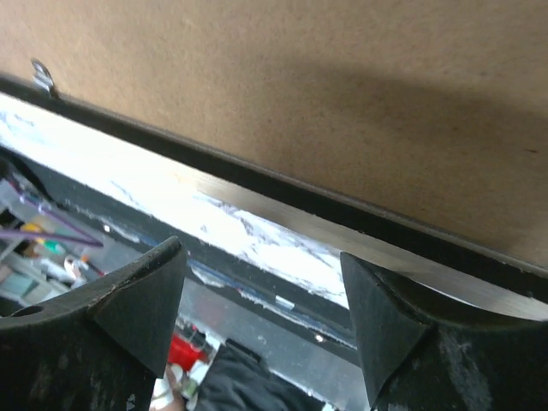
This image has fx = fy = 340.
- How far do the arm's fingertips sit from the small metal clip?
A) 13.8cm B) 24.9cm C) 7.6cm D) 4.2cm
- A
